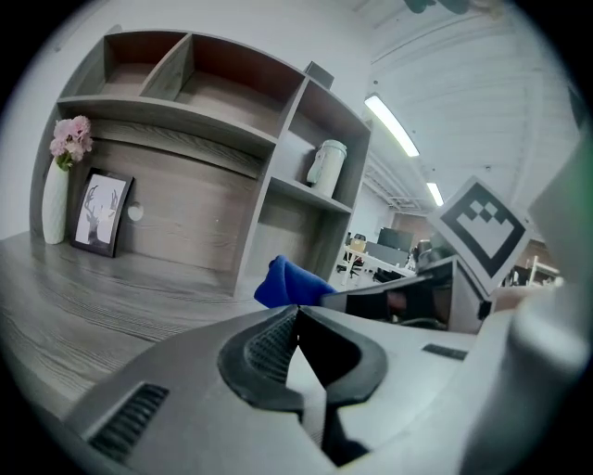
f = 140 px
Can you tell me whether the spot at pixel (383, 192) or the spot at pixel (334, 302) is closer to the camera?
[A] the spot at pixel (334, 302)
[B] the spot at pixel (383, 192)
[A]
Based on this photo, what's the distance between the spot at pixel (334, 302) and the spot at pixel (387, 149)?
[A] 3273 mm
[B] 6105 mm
[A]
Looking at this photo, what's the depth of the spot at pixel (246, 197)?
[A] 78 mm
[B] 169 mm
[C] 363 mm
[C]
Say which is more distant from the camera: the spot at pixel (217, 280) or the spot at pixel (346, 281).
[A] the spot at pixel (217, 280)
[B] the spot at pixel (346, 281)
[B]
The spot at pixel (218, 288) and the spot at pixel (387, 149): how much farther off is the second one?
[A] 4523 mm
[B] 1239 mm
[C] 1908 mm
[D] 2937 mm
[C]
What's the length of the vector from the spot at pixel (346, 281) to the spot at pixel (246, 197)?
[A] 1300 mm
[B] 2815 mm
[B]
